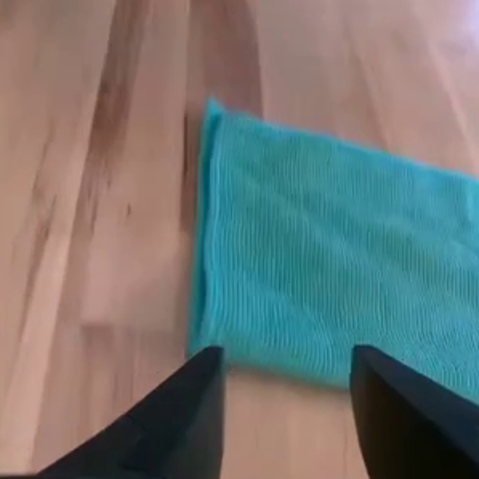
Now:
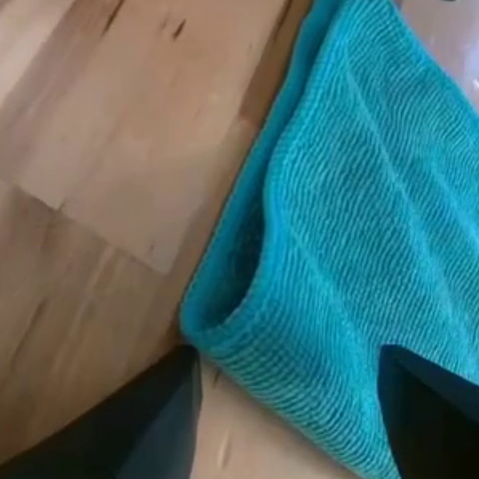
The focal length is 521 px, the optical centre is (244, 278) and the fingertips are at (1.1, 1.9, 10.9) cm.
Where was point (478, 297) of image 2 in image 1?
[398, 249]
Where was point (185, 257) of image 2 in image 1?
[180, 316]
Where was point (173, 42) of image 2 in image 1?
[129, 217]
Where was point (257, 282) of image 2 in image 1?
[207, 312]
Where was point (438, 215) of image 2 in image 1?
[343, 215]
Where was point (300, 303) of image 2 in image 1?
[245, 309]
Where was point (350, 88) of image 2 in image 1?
[239, 177]
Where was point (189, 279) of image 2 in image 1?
[188, 326]
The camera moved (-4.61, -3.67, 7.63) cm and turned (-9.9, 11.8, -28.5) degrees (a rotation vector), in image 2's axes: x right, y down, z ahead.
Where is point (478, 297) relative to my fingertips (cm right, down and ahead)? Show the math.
Match in image 1: (398, 249)
Lens distortion: small
Without the rotation = (398, 249) rotated by (9.9, -11.8, 28.5) degrees = (309, 213)
Parallax in x = 309 - 478 = -169 px
Pixels from centre = 309 - 244 = 65 px
Depth = (focal length × move right - pixels from centre × move ahead) / parallax = (521 × (-4.61) - 65 × 7.63) / (-169) = (-2401.81 - 495.95) / (-169) = -2897.76 / (-169) = 17.1 cm
Right of the camera = (x - centre x) × depth / focal length = (478 - 244) × 17.1 / 521 = 7.7 cm
Down from the camera = (y - centre y) × depth / focal length = (297 - 278) × 17.1 / 521 = 0.6 cm
From the fingertips = (right, down, depth) - fingertips = (7.7, 0.6, 17.1) - (1.1, 1.9, 10.9) = (6.6, -1.3, 6.2) cm
Is that point where the fingertips would close? no
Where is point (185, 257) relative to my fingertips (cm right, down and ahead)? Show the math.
Match in image 1: (180, 316)
Lens distortion: small
Without the rotation = (180, 316) rotated by (9.9, -11.8, 28.5) degrees = (81, 164)
Parallax in x = 81 - 185 = -104 px
Pixels from centre = 81 - 244 = -163 px
Depth = (focal length × move right - pixels from centre × move ahead) / parallax = (521 × (-4.61) - (-163) × 7.63) / (-104) = (-2401.81 - (-1243.69)) / (-104) = -1158.12 / (-104) = 11.1 cm
Right of the camera = (x - centre x) × depth / focal length = (185 - 244) × 11.1 / 521 = -1.3 cm
Down from the camera = (y - centre y) × depth / focal length = (257 - 278) × 11.1 / 521 = -0.4 cm
From the fingertips = (right, down, depth) - fingertips = (-1.3, -0.4, 11.1) - (1.1, 1.9, 10.9) = (-2.4, -2.3, 0.2) cm
Is that point where the fingertips would close? no
